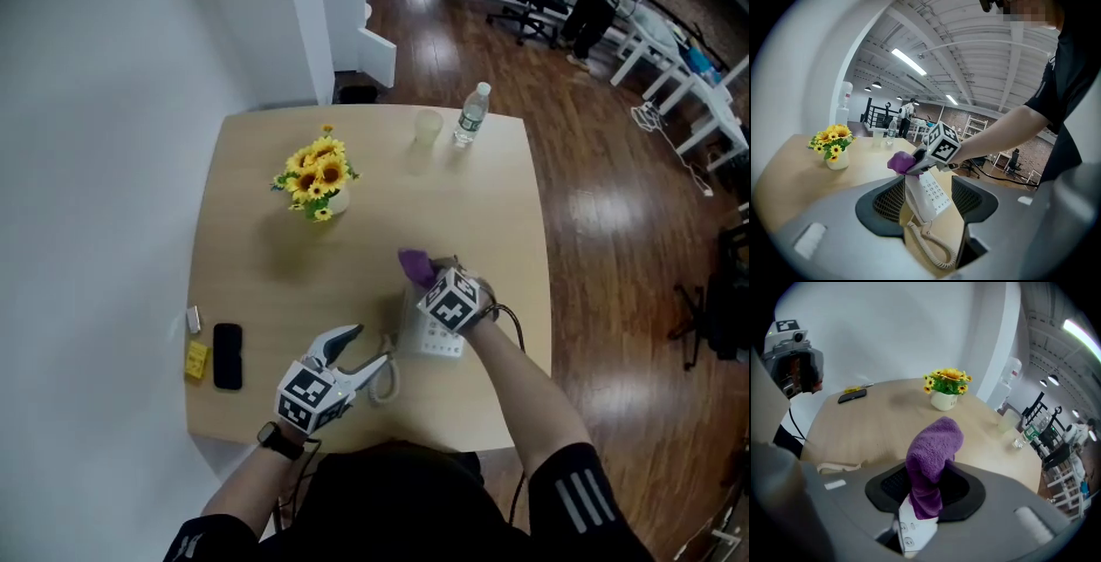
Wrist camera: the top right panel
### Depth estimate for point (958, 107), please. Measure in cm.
491.2 centimeters.

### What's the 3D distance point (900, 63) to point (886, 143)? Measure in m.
3.441 meters.

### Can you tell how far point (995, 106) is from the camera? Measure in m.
3.377 meters.

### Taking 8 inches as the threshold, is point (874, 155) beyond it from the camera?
Yes.

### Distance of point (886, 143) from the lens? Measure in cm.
65.9 centimeters.

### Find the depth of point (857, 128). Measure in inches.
111.4 inches.

